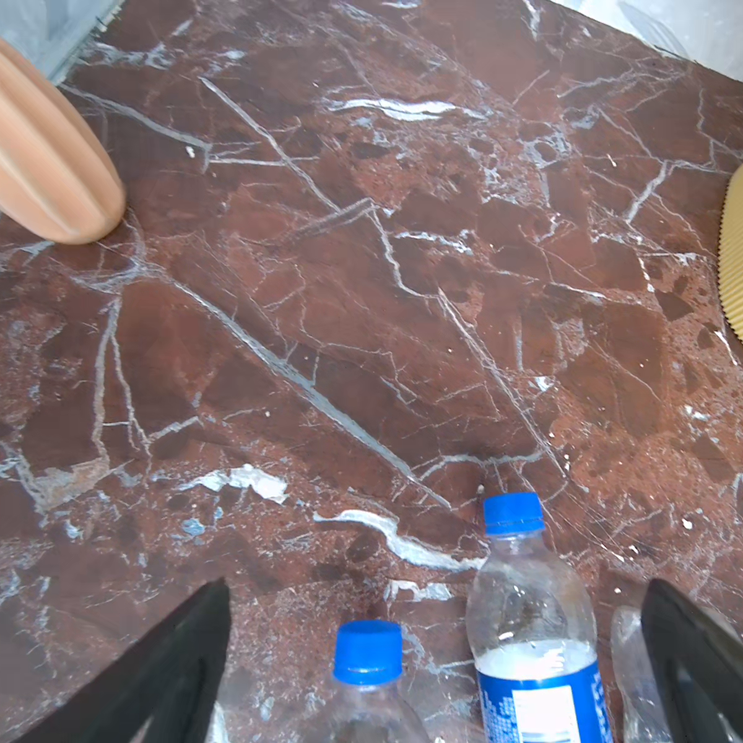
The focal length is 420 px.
**Forward gap along the approach axis between gripper tips and the blue-capped bottle @ <529, 610>, in centimetres?**
6.0

